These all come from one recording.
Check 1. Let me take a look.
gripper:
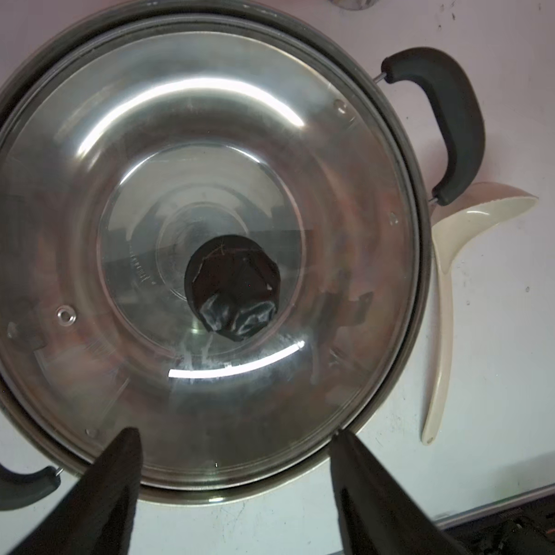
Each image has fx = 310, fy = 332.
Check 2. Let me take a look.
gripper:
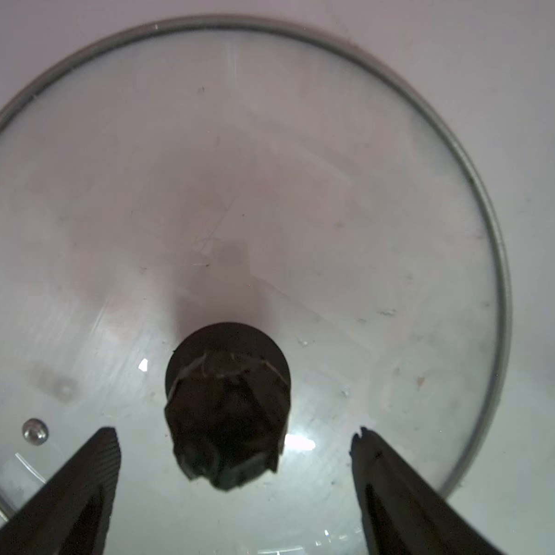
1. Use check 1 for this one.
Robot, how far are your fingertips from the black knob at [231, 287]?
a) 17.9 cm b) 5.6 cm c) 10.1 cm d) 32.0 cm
b
